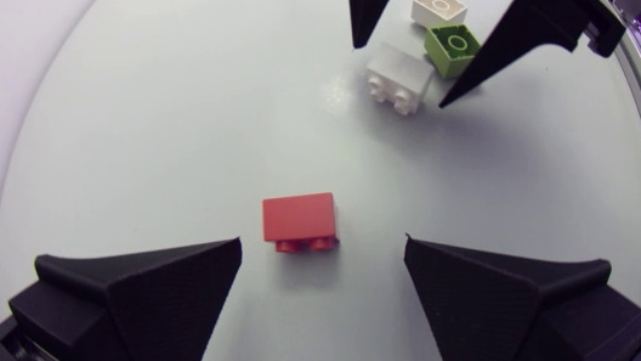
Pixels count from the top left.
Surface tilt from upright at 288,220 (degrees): 88 deg
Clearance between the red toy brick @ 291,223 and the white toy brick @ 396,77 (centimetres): 6.0 cm
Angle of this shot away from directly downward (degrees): 18 deg
